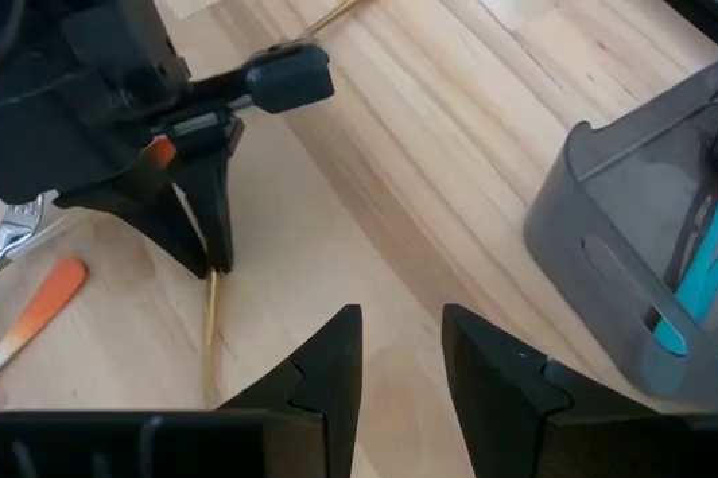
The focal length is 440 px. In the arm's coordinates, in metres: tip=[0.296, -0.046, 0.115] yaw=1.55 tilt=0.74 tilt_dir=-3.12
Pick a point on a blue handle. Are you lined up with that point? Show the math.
Blue handle: pixel (689, 291)
Where the gripper would land, going straight down: (396, 369)
Gap right in the image ≈ 0.151 m
Gap up in the image ≈ 0.038 m
Image right, in the arm's axes = (cos(yaw), sin(yaw)) = (cos(1.55), sin(1.55)) = (0.021, 1.000)
Image up, in the arm's axes = (-sin(yaw), cos(yaw)) = (-1.000, 0.021)
Move = gap right × image right + gap up × image up = 0.151 × (0.021, 1.000) + 0.038 × (-1.000, 0.021) = (-0.035, 0.152) m
Goal = tip + move = (0.296, -0.046) + (-0.035, 0.152) = (0.261, 0.106) m
Length of the move = √((-0.035)² + 0.152²) = 0.156 m
Lined up (within 0.02 m)? 0.156 ≥ 0.02, so no
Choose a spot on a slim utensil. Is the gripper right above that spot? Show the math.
Slim utensil: pixel (66, 278)
Where the gripper would land, going straight down: (396, 369)
Gap right in the image ≈ -0.184 m
Gap up in the image ≈ 0.048 m
Image right, in the arm's axes = (cos(yaw), sin(yaw)) = (cos(1.55), sin(1.55)) = (0.021, 1.000)
Image up, in the arm's axes = (-sin(yaw), cos(yaw)) = (-1.000, 0.021)
Move = gap right × image right + gap up × image up = -0.184 × (0.021, 1.000) + 0.048 × (-1.000, 0.021) = (-0.052, -0.183) m
Goal = tip + move = (0.296, -0.046) + (-0.052, -0.183) = (0.244, -0.229) m
Length of the move = √((-0.052)² + (-0.183)²) = 0.190 m
Lined up (within 0.02 m)? 0.190 ≥ 0.02, so no
